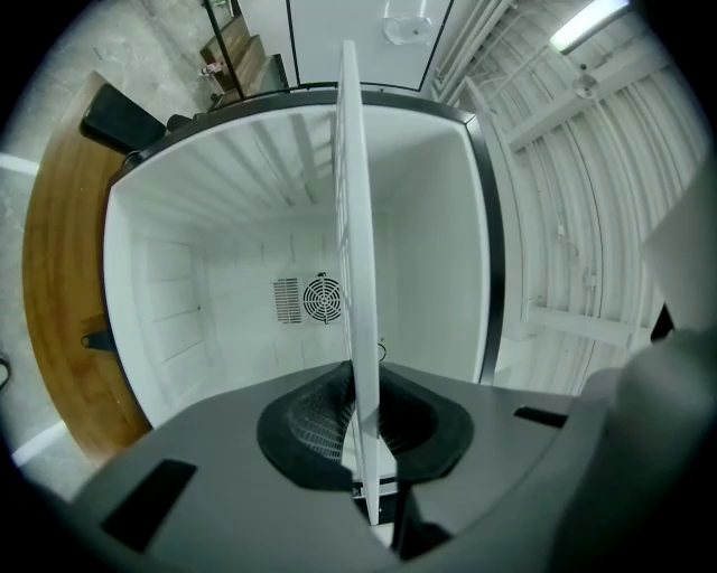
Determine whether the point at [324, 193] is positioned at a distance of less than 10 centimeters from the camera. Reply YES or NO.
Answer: NO
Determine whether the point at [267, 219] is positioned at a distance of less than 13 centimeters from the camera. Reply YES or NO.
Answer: NO
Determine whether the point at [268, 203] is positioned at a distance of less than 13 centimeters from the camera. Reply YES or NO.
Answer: NO
